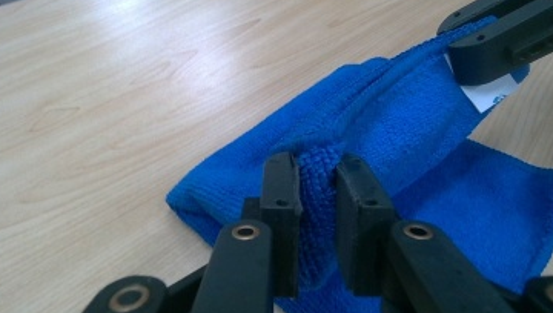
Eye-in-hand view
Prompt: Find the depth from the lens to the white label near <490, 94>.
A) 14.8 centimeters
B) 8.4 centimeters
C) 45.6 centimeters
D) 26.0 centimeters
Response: A

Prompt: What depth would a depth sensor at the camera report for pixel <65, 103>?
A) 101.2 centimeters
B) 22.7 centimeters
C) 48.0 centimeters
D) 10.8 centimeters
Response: B

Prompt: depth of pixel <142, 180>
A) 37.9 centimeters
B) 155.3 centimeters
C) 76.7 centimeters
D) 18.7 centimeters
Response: D

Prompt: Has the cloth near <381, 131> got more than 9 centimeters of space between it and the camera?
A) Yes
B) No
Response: A

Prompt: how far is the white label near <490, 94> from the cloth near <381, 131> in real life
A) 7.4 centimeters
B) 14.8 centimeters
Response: A

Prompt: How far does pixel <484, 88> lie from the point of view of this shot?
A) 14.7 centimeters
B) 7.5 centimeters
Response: A

